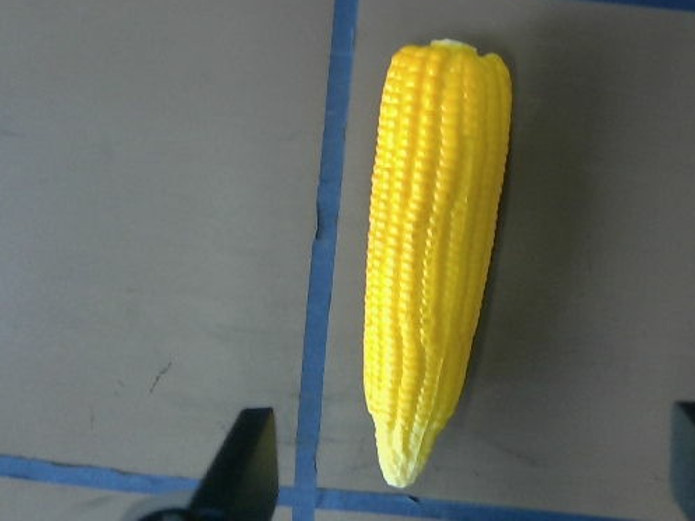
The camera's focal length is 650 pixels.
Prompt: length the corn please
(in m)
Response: 0.184 meters.

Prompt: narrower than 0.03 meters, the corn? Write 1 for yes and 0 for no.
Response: 0

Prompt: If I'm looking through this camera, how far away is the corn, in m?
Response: 0.245 meters.

